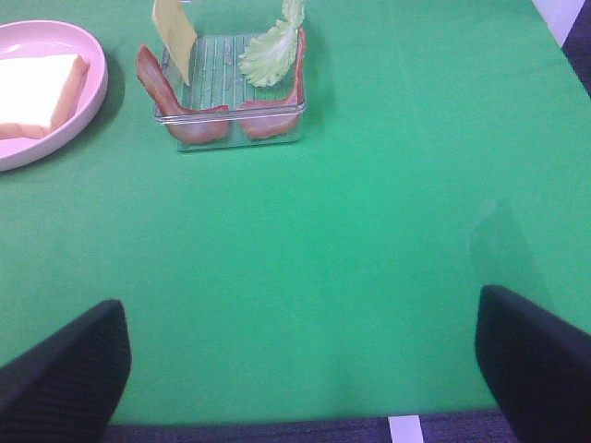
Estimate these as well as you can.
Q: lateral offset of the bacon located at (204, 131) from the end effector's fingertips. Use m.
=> 0.08 m to the left
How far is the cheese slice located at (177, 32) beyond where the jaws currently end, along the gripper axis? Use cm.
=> roughly 42 cm
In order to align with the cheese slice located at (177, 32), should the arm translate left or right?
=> left
